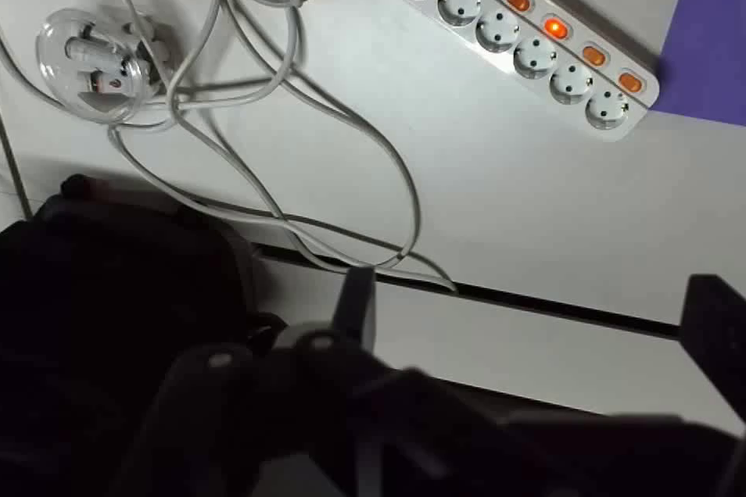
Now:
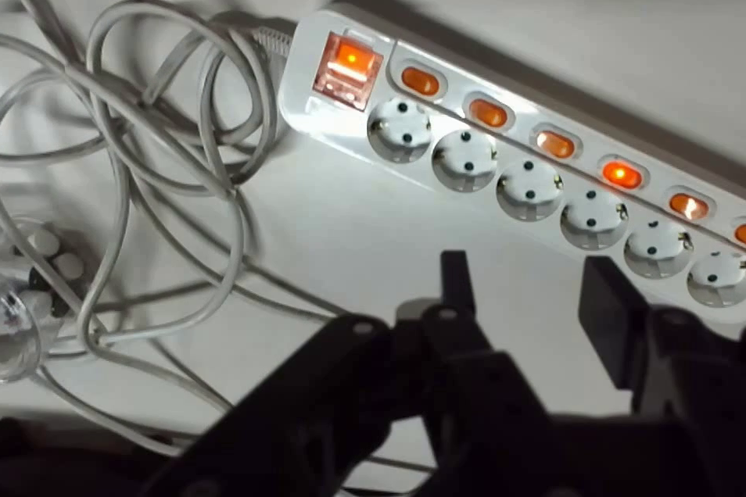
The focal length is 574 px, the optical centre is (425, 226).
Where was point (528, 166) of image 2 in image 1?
[499, 16]
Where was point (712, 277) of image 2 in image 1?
[603, 112]
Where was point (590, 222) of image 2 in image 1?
[533, 63]
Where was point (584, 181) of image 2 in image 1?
[532, 30]
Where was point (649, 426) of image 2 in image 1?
on the gripper
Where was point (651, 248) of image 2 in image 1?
[568, 87]
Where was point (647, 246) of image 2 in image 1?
[566, 85]
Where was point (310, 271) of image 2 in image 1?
[337, 80]
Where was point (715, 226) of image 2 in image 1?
[608, 72]
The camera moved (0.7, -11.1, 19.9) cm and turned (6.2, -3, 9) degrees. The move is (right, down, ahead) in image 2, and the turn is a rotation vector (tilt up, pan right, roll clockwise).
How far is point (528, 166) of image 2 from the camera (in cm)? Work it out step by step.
Same point in image 1: (499, 16)
Lens distortion: small
With the camera's turn undone = (499, 16) rotated by (-6.2, 3, -9) degrees = (498, 72)
Parallax in y = 72 − 166 = -94 px
Pixels from centre = 72 − 226 = -154 px
Depth = (focal length × move down − pixels from centre × move ahead) ÷ parallax = (574 × (-11.1) − (-154) × 19.9) ÷ (-94) = (-6371.4 − (-3064.6)) ÷ (-94) = -3306.8 ÷ (-94) = 35.2 cm
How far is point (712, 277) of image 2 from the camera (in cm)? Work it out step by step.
Same point in image 1: (603, 112)
Lens distortion: small
With the camera's turn undone = (603, 112) rotated by (-6.2, 3, -9) degrees = (618, 145)
Parallax in y = 145 − 277 = -132 px
Pixels from centre = 145 − 226 = -81 px
Depth = (focal length × move down − pixels from centre × move ahead) ÷ parallax = (574 × (-11.1) − (-81) × 19.9) ÷ (-132) = (-6371.4 − (-1611.9)) ÷ (-132) = -4759.5 ÷ (-132) = 36.1 cm
